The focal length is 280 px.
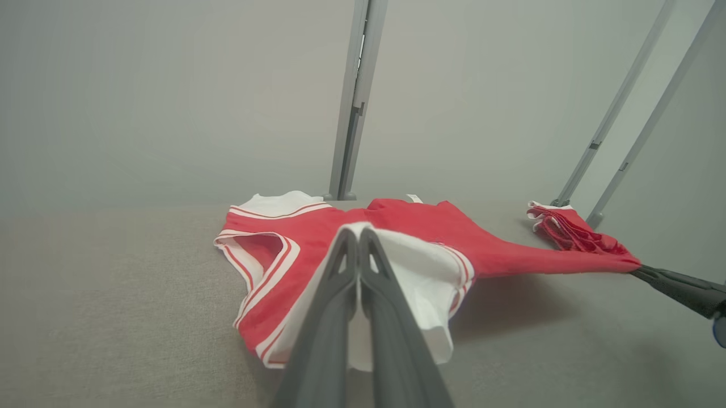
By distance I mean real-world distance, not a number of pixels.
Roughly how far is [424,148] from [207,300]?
72.5 cm

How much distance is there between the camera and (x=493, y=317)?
31.4 cm

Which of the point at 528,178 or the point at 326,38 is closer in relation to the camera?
the point at 326,38

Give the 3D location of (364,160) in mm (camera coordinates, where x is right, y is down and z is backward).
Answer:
(5, -165, -799)

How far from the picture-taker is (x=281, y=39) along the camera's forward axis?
0.570 m

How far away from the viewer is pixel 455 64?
728mm

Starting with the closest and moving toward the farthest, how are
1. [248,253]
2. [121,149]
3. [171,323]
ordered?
[171,323] → [248,253] → [121,149]

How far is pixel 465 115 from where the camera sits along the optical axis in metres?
0.819

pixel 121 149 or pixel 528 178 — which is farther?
pixel 528 178

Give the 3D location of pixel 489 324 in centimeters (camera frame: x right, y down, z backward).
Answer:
(13.8, 11.7, -30.2)

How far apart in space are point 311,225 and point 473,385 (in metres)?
0.246

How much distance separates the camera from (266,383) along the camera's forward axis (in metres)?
0.209

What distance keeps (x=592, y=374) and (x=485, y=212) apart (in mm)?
345

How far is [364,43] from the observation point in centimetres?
63.8

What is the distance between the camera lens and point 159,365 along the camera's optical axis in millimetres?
205

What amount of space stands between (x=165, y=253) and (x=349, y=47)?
56.6 centimetres

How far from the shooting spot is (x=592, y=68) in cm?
86.3
